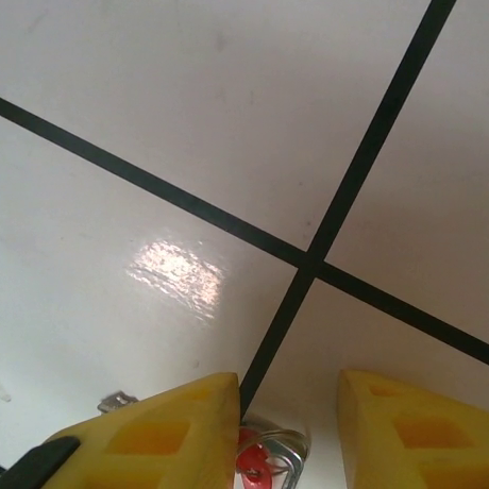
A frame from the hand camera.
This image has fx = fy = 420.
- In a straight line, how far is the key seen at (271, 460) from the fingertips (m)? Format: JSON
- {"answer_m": 0.020}
